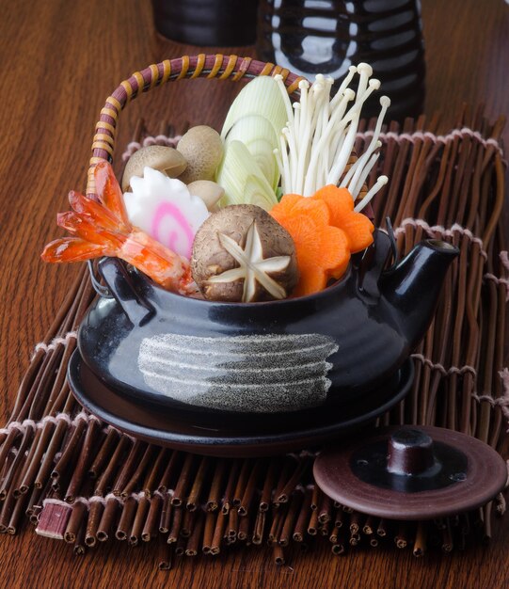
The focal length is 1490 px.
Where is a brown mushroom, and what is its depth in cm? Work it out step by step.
Pixel: (244, 256)
Opposite edges: (194, 241), (297, 273)
Size in the image = sqrt((297 - 194)**2 + (273 - 241)**2) = 108 px
Physical size ~ 4.1 cm
Distance = focal length * physical size / size in the image = 1490 * 4.1 / 108 = 56.6 cm
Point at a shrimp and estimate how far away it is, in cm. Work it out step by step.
Pixel: (116, 237)
Opposite edges: (69, 201), (197, 288)
Size in the image = sqrt((197 - 69)**2 + (288 - 201)**2) = 155 px
Physical size ~ 6.1 cm
Distance = focal length * physical size / size in the image = 1490 * 6.1 / 155 = 58.6 cm
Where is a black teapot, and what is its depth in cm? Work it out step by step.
Pixel: (264, 335)
Opposite edges: (84, 358), (431, 315)
Size in the image = sqrt((431 - 84)**2 + (358 - 315)**2) = 350 px
Physical size ~ 13.3 cm
Distance = focal length * physical size / size in the image = 1490 * 13.3 / 350 = 56.6 cm
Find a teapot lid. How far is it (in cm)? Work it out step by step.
Pixel: (411, 473)
Opposite edges: (313, 473), (505, 471)
Size in the image = sqrt((505 - 313)**2 + (473 - 471)**2) = 192 px
Physical size ~ 7.0 cm
Distance = focal length * physical size / size in the image = 1490 * 7.0 / 192 = 54.3 cm
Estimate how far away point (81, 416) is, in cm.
62.7
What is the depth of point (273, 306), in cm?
55.5
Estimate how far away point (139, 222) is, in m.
0.60
